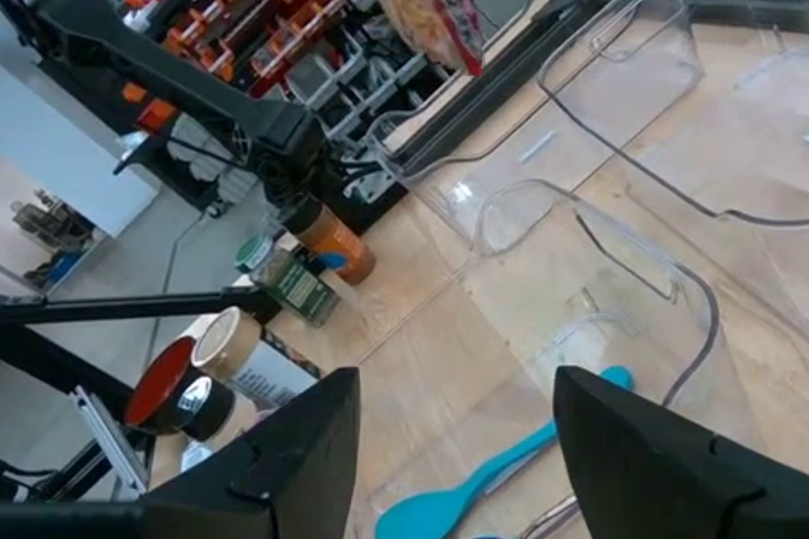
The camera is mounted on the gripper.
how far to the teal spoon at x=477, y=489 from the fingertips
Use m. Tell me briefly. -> Approximately 0.242 m.
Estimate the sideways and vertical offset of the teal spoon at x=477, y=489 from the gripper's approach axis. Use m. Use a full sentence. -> Move the gripper 0.034 m to the right and 0.169 m down.
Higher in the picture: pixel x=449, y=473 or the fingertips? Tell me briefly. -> In the picture, the fingertips appear higher than pixel x=449, y=473.
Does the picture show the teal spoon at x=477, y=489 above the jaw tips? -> No.
